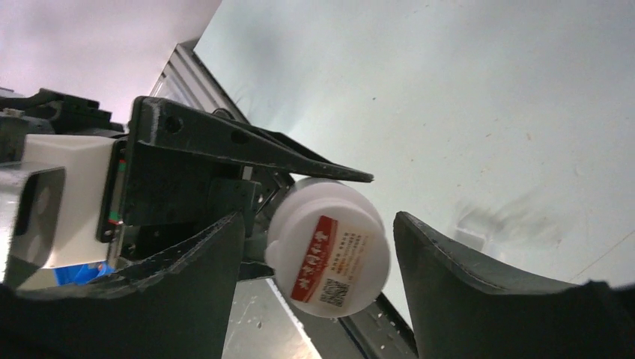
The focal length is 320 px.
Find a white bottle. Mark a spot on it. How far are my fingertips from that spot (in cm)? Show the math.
Where the fingertips would meet: pixel (319, 218), depth ≈ 14.9 cm
White bottle: pixel (327, 254), depth ≈ 11.3 cm
Forward = object depth - fingertip depth = 11.3 - 14.9 = -3.6 cm
Right of the fingertips ≈ 0.3 cm
Down from the fingertips ≈ 0.9 cm
Total distance = sqrt(forward^2 + right^2 + down^2) = sqrt((-3.6)^2 + 0.3^2 + 0.9^2) = 3.7 cm
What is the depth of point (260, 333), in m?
0.505
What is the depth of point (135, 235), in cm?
15.7
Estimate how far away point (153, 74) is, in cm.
68.1
